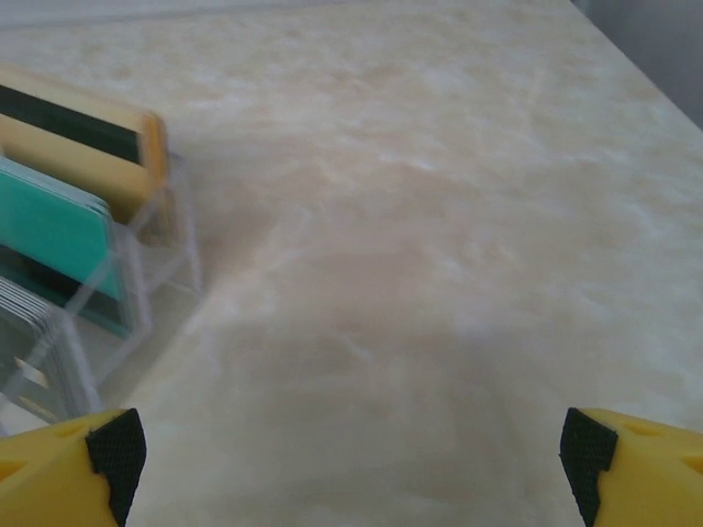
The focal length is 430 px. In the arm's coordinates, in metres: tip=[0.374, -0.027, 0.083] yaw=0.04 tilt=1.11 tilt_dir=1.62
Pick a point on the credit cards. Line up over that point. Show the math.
Credit cards: at (55, 236)
Spot straight below the gripper: (357, 494)
Gap right in the picture ≈ -0.105 m
Gap up in the picture ≈ 0.072 m
Picture right, in the arm's axes = (cos(yaw), sin(yaw)) = (cos(0.04), sin(0.04)) = (0.999, 0.040)
Picture up, in the arm's axes = (-sin(yaw), cos(yaw)) = (-0.040, 0.999)
Move = gap right × picture right + gap up × picture up = -0.105 × (0.999, 0.040) + 0.072 × (-0.040, 0.999) = (-0.108, 0.068) m
Goal = tip + move = (0.374, -0.027) + (-0.108, 0.068) = (0.266, 0.041) m
Length of the move = √((-0.108)² + 0.068²) = 0.128 m
Lined up to begin with (within 0.02 m)? 0.128 ≥ 0.02, so no
